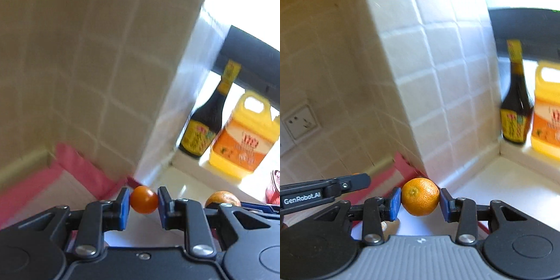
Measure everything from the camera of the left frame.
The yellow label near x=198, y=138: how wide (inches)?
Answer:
2.8 in
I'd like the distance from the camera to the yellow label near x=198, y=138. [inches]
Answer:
19.2 in
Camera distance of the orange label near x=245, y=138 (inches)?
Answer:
17.5 in
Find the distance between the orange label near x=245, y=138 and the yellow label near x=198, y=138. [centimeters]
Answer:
12.0 cm
